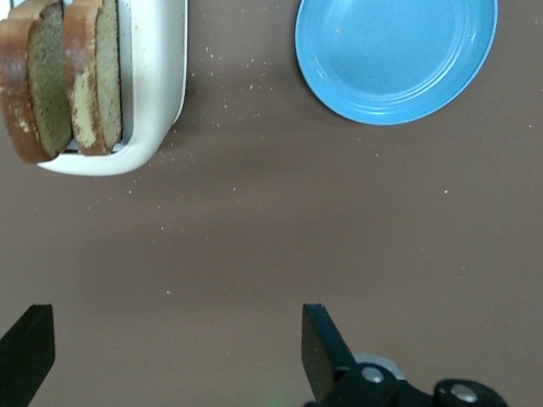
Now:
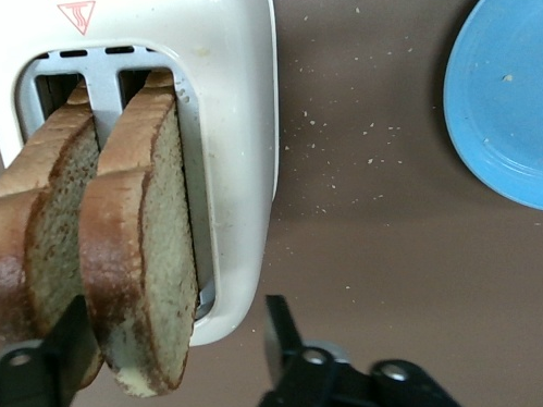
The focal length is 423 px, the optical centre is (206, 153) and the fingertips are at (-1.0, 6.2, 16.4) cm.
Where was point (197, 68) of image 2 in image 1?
out of view
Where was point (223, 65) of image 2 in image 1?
out of view
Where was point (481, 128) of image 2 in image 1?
[323, 67]
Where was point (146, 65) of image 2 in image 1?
out of view
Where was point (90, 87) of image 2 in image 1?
out of view
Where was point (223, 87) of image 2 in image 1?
out of view
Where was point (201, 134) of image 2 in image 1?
[131, 14]
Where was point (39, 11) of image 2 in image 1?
out of view
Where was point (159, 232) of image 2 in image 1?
[103, 46]
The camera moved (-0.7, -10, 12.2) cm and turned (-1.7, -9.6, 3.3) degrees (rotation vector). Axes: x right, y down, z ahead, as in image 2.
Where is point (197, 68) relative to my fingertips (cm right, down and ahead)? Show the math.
Match in image 1: out of view, so can't triangulate
Depth by eye ≈ 17.4 cm
Right of the camera = (x - centre x) · depth / focal length = (197 - 206) · 17.4 / 423 = -0.4 cm
Down from the camera = (y - centre y) · depth / focal length = (68 - 153) · 17.4 / 423 = -3.5 cm
Offset = (right, down, depth) - fingertips = (-0.4, -3.5, 17.4) - (-1.0, 6.2, 16.4) = (0.6, -9.7, 1.0) cm
Would closing now pinch that exact spot? no
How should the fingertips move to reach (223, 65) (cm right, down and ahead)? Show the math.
Match in image 1: out of view, so can't triangulate
Depth by eye ≈ 17.4 cm
Right of the camera = (x - centre x) · depth / focal length = (223 - 206) · 17.4 / 423 = 0.7 cm
Down from the camera = (y - centre y) · depth / focal length = (65 - 153) · 17.4 / 423 = -3.6 cm
Offset = (right, down, depth) - fingertips = (0.7, -3.6, 17.4) - (-1.0, 6.2, 16.4) = (1.7, -9.8, 1.0) cm
Would closing now pinch that exact spot? no
